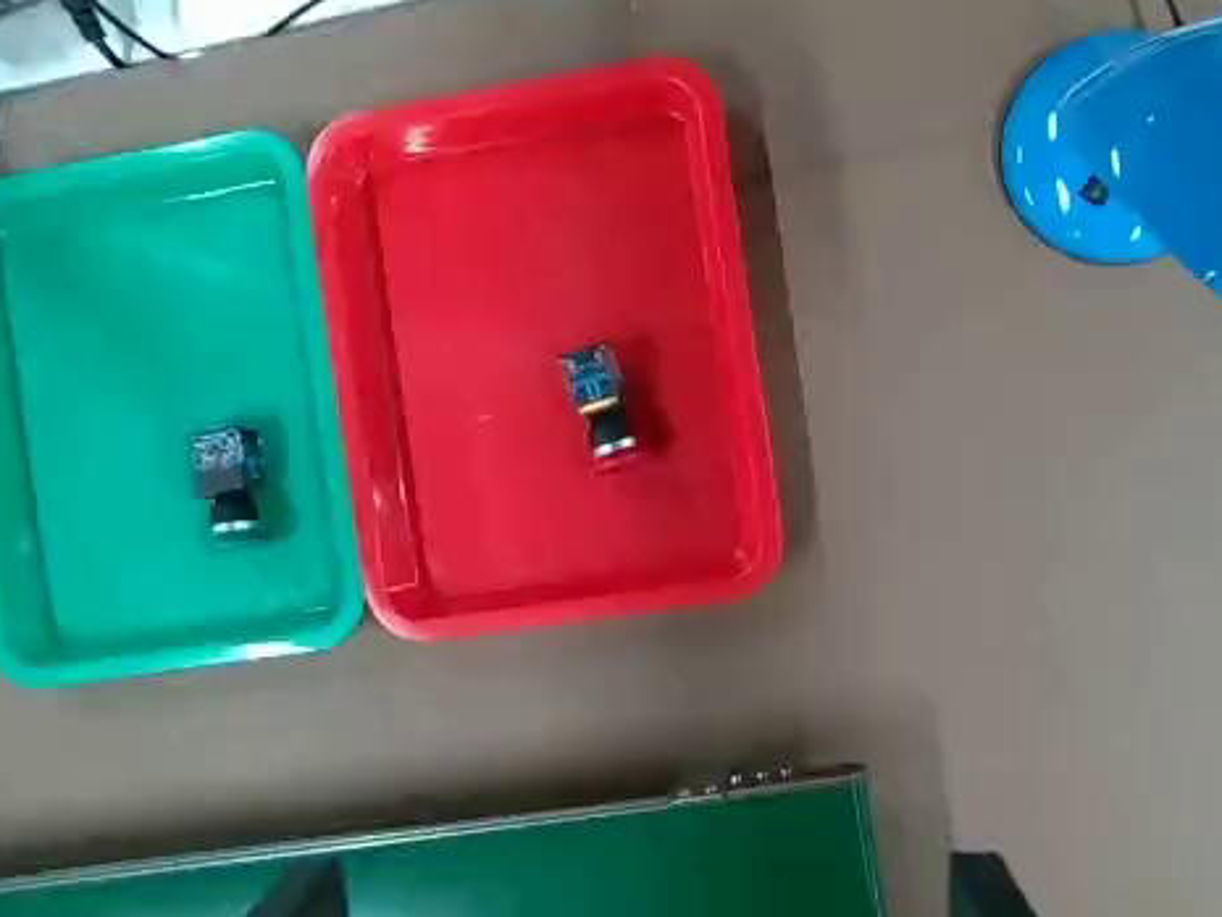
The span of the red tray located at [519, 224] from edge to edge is 10.2 inches.
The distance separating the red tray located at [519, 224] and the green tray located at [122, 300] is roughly 10.9 inches.
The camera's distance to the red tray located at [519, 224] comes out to 25.6 inches.
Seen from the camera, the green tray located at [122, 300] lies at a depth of 26.6 inches.
